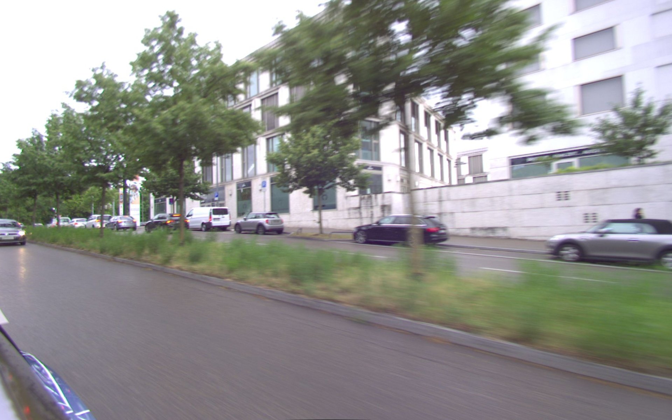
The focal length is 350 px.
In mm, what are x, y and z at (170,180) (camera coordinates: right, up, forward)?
(-13950, 2370, 30496)

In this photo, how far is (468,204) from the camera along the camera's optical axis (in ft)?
67.8

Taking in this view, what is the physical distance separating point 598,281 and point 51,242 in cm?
2257

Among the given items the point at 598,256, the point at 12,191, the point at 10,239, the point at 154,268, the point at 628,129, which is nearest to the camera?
the point at 154,268

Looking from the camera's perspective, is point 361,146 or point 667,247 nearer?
point 667,247

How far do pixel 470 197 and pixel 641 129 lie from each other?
26.6ft

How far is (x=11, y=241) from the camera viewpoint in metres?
19.6

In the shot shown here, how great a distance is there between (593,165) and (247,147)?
1697 centimetres

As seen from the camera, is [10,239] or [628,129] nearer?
[628,129]

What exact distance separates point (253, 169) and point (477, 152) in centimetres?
4653

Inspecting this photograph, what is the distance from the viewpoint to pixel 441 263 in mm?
6124

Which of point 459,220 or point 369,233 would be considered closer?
point 369,233

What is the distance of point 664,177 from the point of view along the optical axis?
595 inches

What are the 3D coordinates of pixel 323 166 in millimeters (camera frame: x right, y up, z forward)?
(-418, 2241, 18980)

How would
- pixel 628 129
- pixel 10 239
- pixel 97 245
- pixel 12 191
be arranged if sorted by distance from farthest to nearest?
pixel 12 191, pixel 10 239, pixel 628 129, pixel 97 245

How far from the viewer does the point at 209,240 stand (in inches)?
408

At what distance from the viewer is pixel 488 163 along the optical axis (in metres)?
64.2

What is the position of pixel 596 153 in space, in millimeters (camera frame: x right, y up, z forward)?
(15657, 3152, 20565)

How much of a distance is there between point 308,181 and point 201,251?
39.0ft

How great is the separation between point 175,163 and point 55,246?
9.28 metres

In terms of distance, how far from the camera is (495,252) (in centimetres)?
1371

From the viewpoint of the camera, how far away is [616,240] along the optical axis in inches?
414

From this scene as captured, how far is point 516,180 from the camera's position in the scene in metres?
19.0
